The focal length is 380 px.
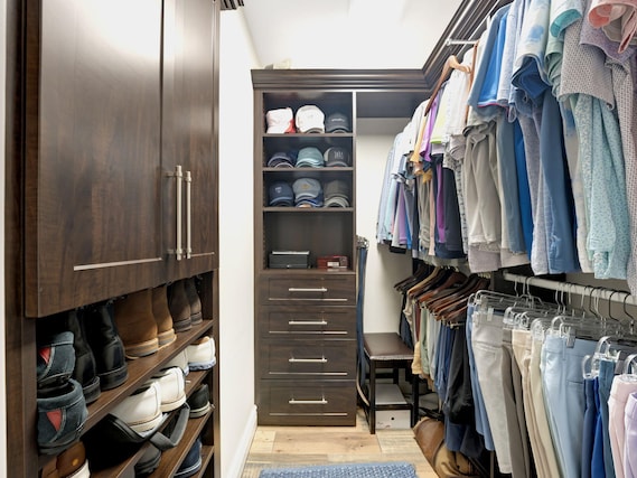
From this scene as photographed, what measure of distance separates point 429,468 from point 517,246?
1.34 meters

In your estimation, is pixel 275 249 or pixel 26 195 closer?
pixel 26 195

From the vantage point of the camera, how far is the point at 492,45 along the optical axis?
1.10 m

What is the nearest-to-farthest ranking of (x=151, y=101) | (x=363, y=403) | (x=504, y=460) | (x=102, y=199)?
1. (x=102, y=199)
2. (x=151, y=101)
3. (x=504, y=460)
4. (x=363, y=403)

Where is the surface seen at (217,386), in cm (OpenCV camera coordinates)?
(-35, 51, 130)

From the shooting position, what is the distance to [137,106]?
2.40 feet

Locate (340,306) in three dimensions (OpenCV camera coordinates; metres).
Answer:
(0.13, 0.40, 2.22)

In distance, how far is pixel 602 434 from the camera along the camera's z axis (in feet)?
2.65

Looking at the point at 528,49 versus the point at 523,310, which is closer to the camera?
the point at 528,49

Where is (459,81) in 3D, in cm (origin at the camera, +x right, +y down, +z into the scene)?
(48, -53, 128)

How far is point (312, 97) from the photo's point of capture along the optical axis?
2.41m

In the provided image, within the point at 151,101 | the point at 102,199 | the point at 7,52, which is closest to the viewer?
the point at 7,52

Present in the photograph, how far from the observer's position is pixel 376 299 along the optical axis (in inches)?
108

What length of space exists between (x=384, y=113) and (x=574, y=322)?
1.93 metres

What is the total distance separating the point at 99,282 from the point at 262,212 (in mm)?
1713

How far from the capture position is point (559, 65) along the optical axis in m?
0.80

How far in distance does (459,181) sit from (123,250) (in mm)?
1127

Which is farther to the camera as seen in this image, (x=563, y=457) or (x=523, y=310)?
(x=523, y=310)

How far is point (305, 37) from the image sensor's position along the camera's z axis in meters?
2.06

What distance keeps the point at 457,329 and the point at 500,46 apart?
41.6 inches

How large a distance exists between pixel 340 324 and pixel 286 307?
0.34 meters

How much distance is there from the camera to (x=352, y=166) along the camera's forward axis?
7.61 ft

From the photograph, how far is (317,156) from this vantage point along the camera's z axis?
2.40m
